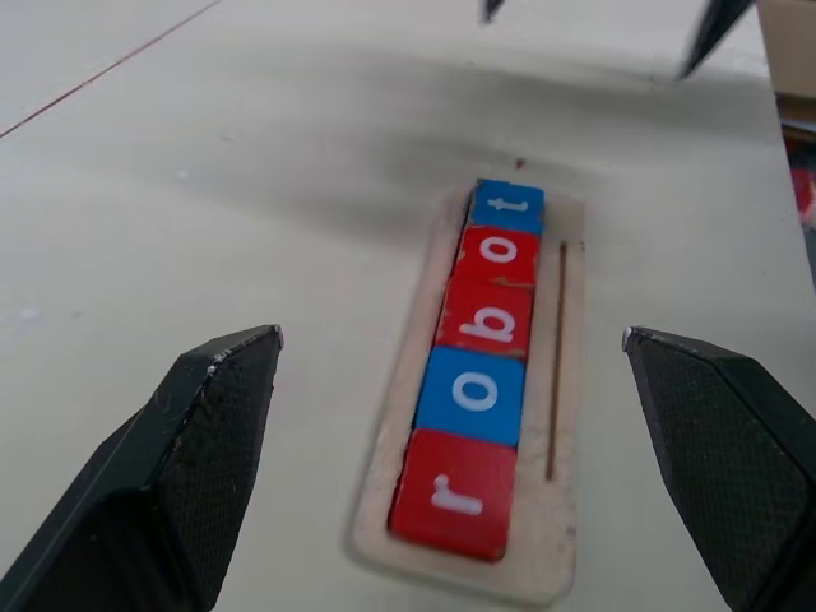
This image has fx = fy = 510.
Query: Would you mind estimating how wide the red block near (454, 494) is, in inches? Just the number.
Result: 1.2
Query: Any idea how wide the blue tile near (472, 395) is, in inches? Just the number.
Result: 1.2
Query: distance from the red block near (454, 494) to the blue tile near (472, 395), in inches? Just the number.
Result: 1.2
